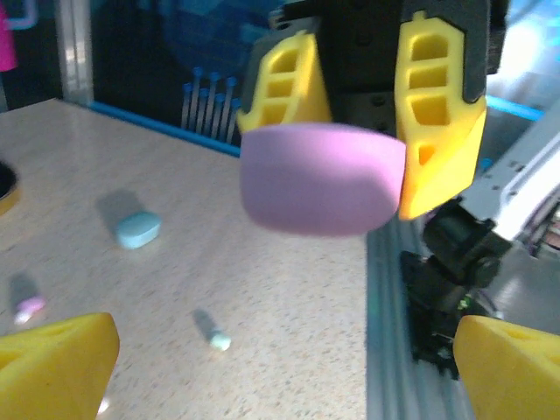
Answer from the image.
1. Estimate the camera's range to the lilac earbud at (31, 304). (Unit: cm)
Around 31.9 centimeters
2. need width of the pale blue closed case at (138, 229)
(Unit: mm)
Around 57 millimeters
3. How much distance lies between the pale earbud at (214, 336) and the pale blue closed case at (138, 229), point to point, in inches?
Around 6.7 inches
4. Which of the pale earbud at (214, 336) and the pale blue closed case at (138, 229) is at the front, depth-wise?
The pale earbud
